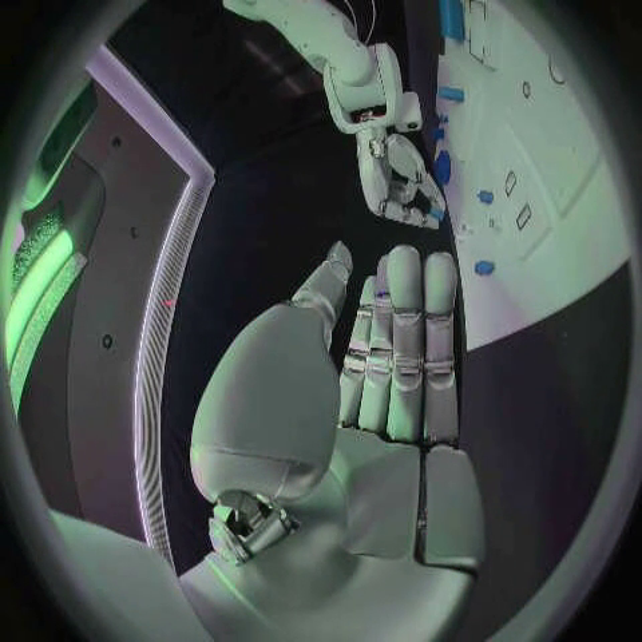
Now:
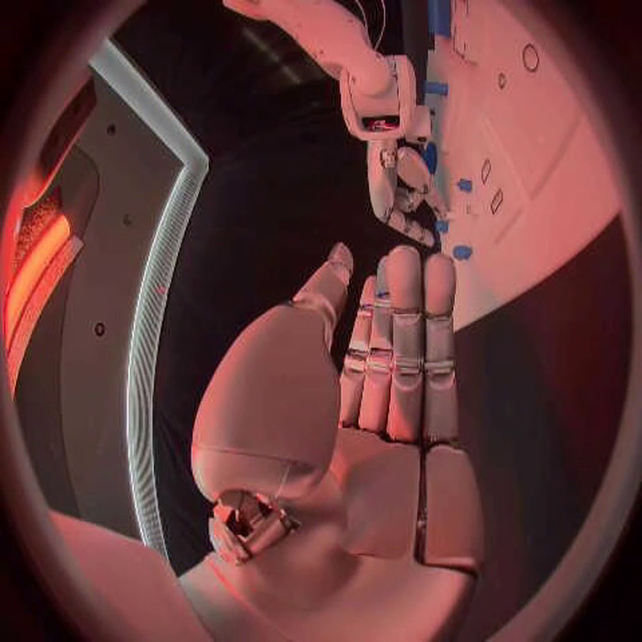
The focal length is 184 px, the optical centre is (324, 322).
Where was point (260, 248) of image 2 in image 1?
[268, 261]
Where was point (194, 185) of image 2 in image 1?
[201, 197]
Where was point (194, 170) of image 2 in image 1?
[200, 183]
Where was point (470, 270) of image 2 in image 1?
[492, 287]
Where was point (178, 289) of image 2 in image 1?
[186, 302]
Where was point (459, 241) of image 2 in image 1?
[481, 256]
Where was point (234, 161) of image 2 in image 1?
[240, 172]
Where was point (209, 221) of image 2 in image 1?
[216, 233]
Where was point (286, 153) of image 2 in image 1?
[293, 163]
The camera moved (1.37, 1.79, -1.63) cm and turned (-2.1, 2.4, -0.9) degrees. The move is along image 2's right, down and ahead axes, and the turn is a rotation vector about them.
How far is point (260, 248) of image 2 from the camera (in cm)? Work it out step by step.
Match in image 1: (268, 261)
Lens distortion: too large to triangulate
Depth by eye: about 78.1 cm
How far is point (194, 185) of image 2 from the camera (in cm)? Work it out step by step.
Match in image 1: (201, 197)
Lens distortion: too large to triangulate
Depth by eye: about 108.7 cm
